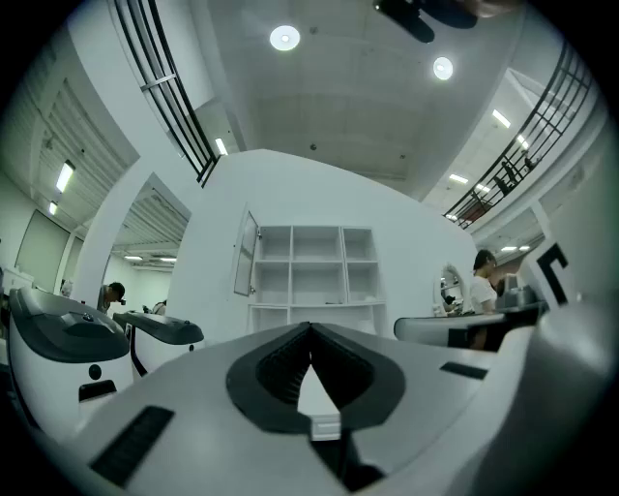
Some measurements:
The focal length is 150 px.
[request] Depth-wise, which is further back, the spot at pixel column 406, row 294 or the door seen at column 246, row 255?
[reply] The spot at pixel column 406, row 294.
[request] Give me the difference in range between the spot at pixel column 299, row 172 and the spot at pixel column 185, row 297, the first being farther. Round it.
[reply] 2 feet.
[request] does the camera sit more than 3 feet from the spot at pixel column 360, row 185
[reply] Yes.
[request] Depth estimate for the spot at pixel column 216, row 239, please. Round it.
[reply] 5 feet.
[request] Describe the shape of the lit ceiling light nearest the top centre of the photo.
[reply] Round
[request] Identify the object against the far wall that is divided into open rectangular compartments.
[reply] It is a shelving unit.
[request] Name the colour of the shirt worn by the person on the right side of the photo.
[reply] White
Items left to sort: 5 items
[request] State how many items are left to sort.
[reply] There are 5 items left to sort.
